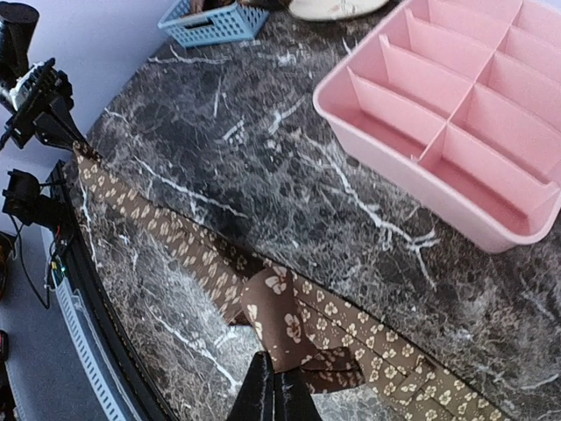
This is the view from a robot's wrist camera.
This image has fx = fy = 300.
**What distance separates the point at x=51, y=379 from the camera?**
40.3 cm

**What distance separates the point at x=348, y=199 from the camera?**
31.0 cm

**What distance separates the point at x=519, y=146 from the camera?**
22.3 cm

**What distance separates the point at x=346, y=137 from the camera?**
27.0 cm

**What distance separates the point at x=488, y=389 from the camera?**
18.8 cm

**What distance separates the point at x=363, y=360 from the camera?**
23.8 cm

